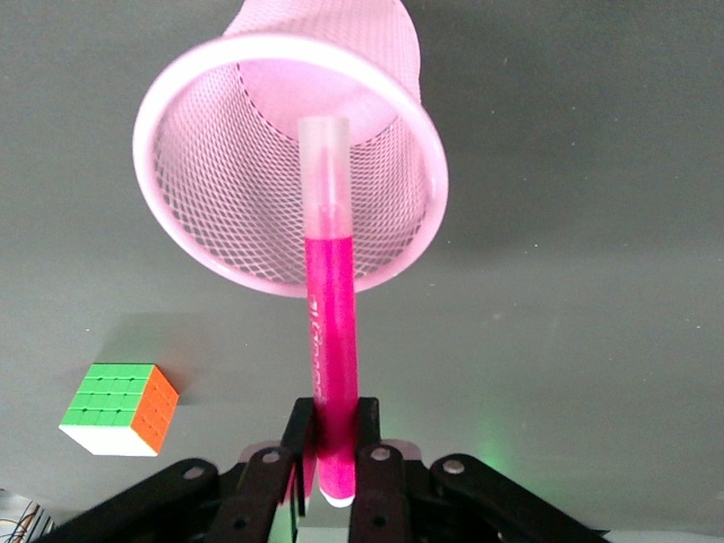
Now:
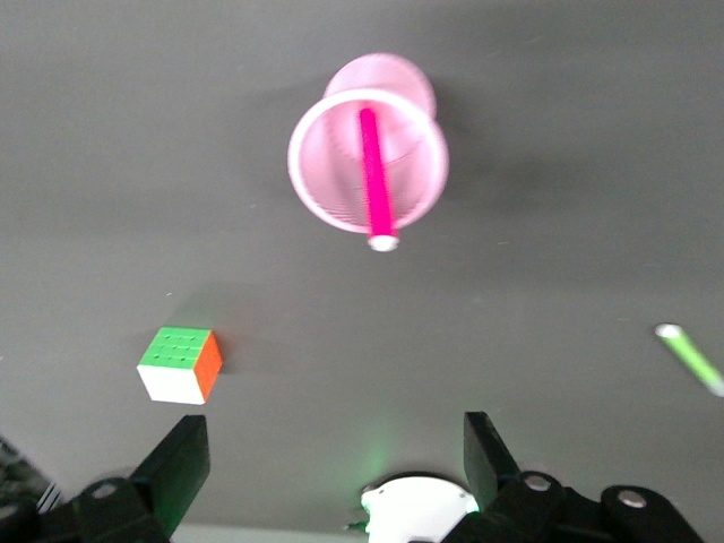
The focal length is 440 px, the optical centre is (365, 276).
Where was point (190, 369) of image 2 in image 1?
[127, 425]
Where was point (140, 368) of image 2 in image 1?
[64, 427]
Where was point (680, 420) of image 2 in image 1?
out of view
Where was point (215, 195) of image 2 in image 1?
[105, 206]
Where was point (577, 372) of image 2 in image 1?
[627, 388]
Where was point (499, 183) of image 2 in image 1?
[531, 164]
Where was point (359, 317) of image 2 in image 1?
hidden
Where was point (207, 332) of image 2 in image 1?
[149, 367]
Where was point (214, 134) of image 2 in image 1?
[72, 118]
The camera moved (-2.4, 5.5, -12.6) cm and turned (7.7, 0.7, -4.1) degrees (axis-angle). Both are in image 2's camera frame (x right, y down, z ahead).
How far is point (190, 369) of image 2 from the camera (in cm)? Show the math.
Match in image 1: (127, 425)
Lens distortion: small
Without the rotation = (127, 425) rotated by (-7.7, -0.7, 4.1) degrees = (94, 477)
Disparity in y = 477 - 369 = 108 px
Pixels from centre = 477 - 276 = 201 px
Depth = (focal length * move down - pixels from centre * move ahead) / disparity = (440 * 5.5 - 201 * (-12.6)) / 108 = (2420 - (-2532.6)) / 108 = 4952.6 / 108 = 45.9 cm
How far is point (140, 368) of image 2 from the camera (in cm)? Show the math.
Match in image 1: (64, 427)
Lens distortion: small
Without the rotation = (64, 427) rotated by (-7.7, -0.7, 4.1) degrees = (26, 474)
Disparity in x = 26 - 140 = -114 px
Pixels from centre = 26 - 365 = -339 px
Depth = (focal length * move right - pixels from centre * move ahead) / disparity = (440 * (-2.4) - (-339) * (-12.6)) / (-114) = (-1056 - 4271.4) / (-114) = -5327.4 / (-114) = 46.7 cm
